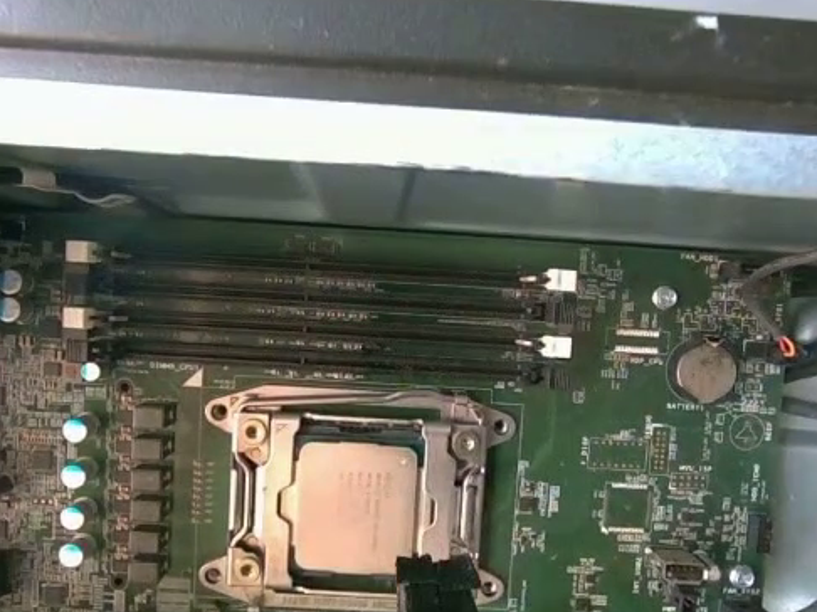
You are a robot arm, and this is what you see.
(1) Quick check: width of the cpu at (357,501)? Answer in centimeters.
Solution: roughly 4.5 centimeters
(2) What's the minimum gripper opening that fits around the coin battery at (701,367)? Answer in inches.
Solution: roughly 0.9 inches
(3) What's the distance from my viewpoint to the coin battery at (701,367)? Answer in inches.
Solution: roughly 8.8 inches
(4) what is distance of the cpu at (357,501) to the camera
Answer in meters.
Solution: roughly 0.220 meters
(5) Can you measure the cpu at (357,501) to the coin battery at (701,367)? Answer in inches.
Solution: roughly 4.9 inches
